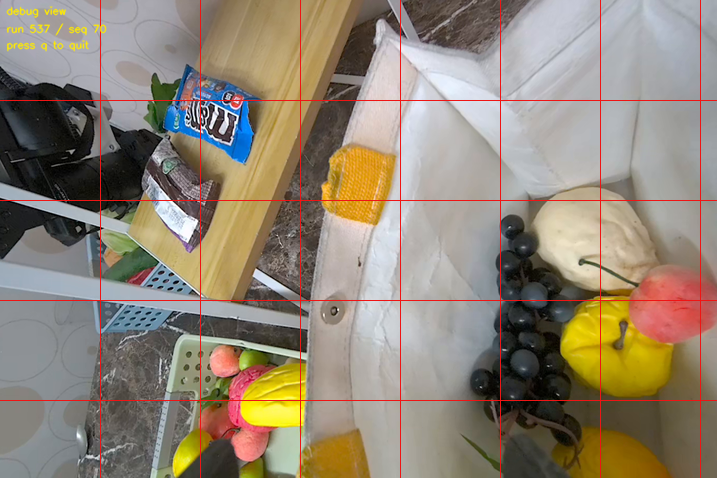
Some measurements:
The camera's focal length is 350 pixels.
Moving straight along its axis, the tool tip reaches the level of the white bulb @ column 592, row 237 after 0.157 m.
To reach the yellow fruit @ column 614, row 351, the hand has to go right.
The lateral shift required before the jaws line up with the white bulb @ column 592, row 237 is 0.154 m right.
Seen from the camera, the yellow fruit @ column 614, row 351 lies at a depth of 0.229 m.
